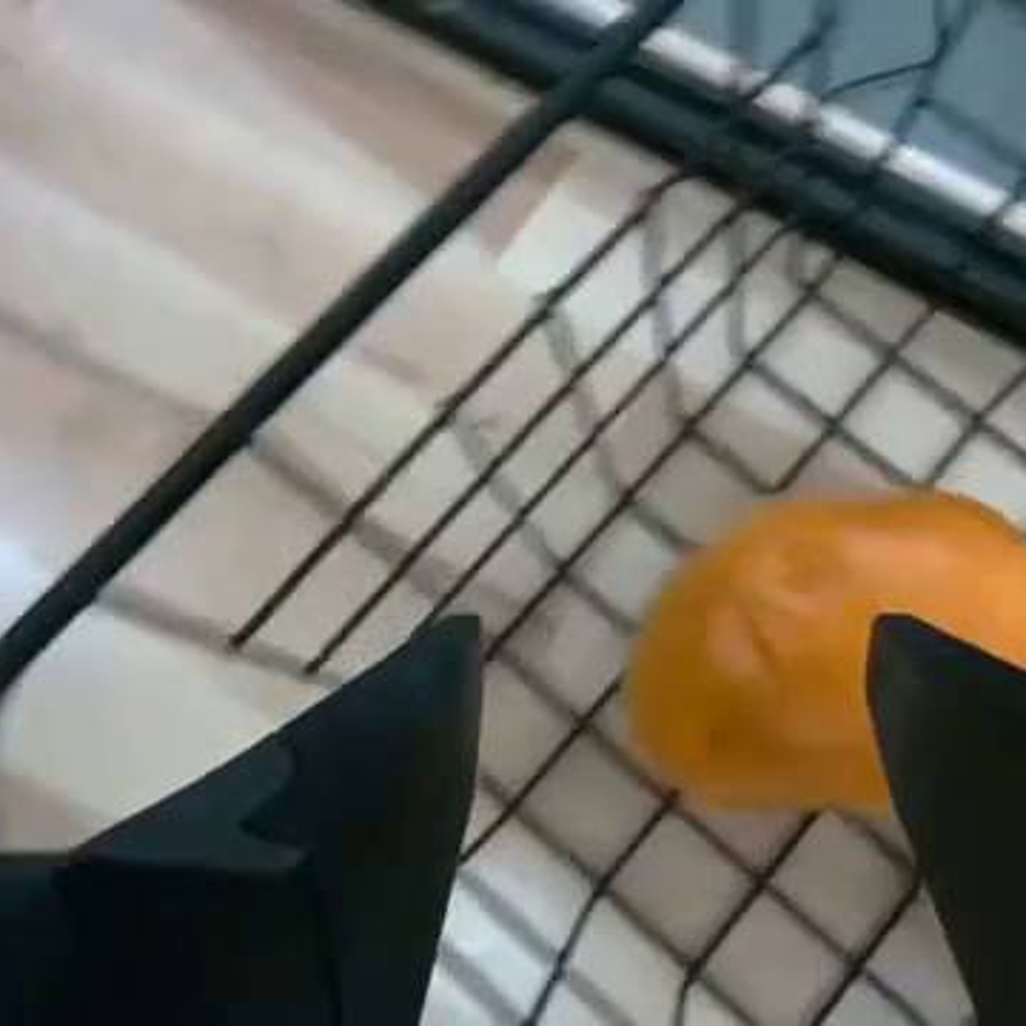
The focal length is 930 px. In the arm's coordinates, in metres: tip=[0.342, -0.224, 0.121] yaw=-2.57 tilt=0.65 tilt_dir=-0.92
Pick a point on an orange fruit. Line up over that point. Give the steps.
Orange fruit: at (750, 728)
Spot straight below the gripper: (688, 707)
Error right in the image ≈ 0.012 m
Error up in the image ≈ -0.004 m
Image right, in the arm's axes = (cos(yaw), sin(yaw)) = (cos(-2.57), sin(-2.57)) = (-0.841, -0.541)
Image up, in the arm's axes = (-sin(yaw), cos(yaw)) = (0.541, -0.841)
Move = error right × image right + error up × image up = 0.012 × (-0.841, -0.541) + (-0.004) × (0.541, -0.841) = (-0.012, -0.003) m
New position = tip + move = (0.342, -0.224) + (-0.012, -0.003) = (0.330, -0.227) m
Distance to move = √((-0.012)² + (-0.003)²) = 0.012 m
Lined up before moving (within 0.02 m)? 0.012 < 0.02, so yes
